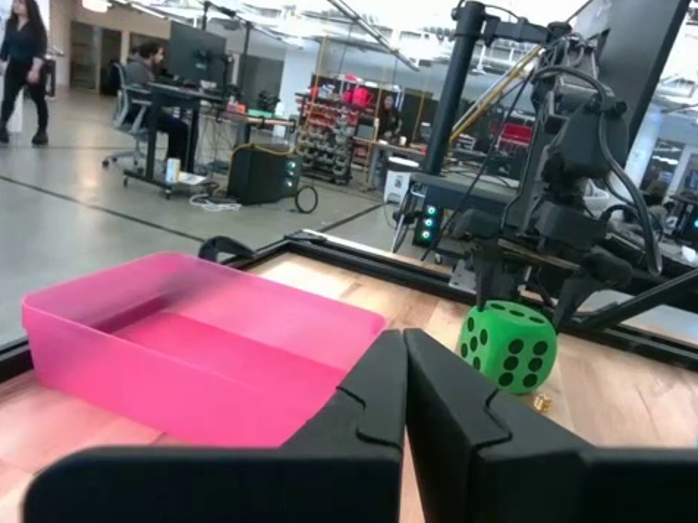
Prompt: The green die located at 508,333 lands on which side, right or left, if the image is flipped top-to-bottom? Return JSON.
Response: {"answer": "right"}

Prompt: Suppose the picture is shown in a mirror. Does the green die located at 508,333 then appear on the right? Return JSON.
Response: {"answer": "no"}

